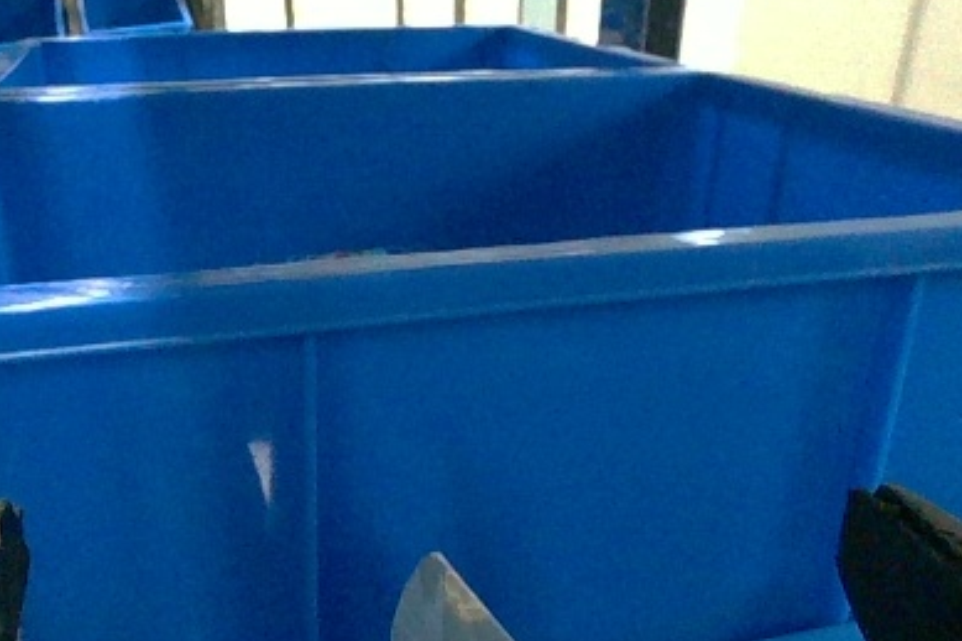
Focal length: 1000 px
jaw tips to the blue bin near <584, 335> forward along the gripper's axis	0.169 meters
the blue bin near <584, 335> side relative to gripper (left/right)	Right
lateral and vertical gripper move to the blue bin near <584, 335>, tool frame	0.057 meters right; 0.085 meters down
